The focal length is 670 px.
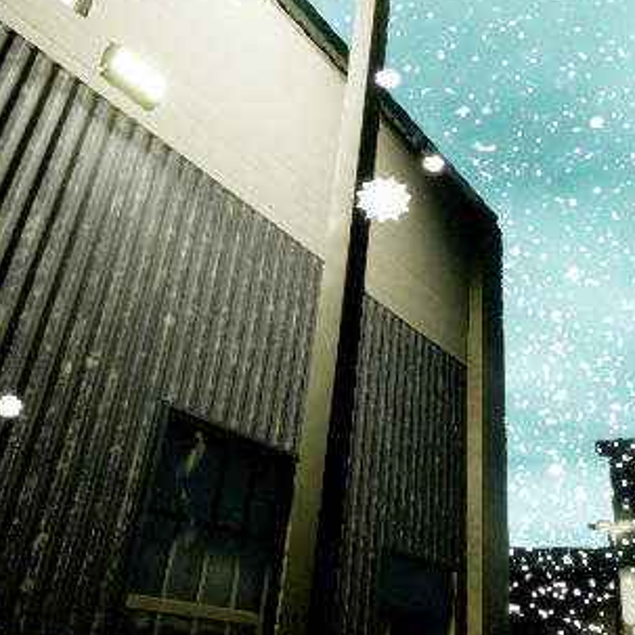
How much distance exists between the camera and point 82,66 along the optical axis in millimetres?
4815

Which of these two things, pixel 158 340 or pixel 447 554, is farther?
pixel 447 554

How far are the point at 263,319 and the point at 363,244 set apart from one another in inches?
82.8

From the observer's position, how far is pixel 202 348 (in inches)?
204

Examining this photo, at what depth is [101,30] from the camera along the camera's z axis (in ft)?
16.4

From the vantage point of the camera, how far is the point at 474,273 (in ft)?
30.3

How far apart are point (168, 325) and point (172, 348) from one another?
17cm

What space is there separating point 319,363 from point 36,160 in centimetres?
239

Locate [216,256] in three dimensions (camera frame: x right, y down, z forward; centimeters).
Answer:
(-82, -51, 551)

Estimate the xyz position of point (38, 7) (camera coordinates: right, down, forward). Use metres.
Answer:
(-1.93, -2.16, 4.62)

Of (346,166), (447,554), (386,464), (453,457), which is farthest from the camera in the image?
(453,457)

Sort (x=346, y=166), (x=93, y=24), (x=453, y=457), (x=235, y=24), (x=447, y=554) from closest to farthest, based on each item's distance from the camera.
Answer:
1. (x=346, y=166)
2. (x=93, y=24)
3. (x=235, y=24)
4. (x=447, y=554)
5. (x=453, y=457)

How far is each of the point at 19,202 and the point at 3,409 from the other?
1541mm

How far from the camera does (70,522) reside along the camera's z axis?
4124 millimetres

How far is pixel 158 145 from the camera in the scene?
5236 millimetres

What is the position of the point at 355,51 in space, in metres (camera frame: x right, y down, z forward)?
(0.26, -1.85, 4.53)

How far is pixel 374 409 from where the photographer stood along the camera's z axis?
684 centimetres

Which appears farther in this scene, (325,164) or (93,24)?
(325,164)

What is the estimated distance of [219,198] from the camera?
18.6 feet

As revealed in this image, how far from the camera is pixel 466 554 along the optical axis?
7717 mm

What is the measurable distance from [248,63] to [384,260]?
2600 millimetres

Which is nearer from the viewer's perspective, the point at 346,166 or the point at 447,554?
the point at 346,166

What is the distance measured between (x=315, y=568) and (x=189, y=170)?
11.5 ft
